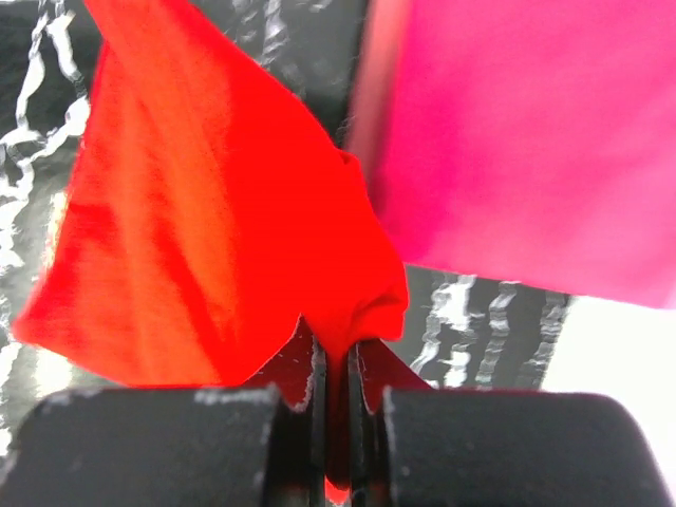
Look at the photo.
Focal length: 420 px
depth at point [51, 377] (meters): 0.27
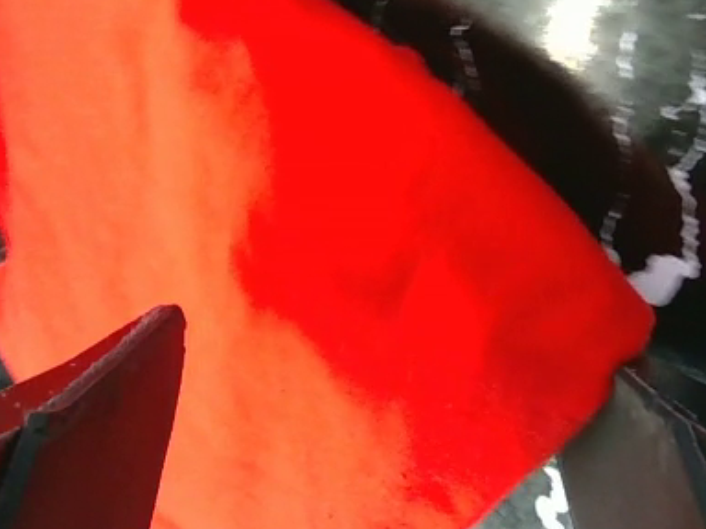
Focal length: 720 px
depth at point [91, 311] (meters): 0.24
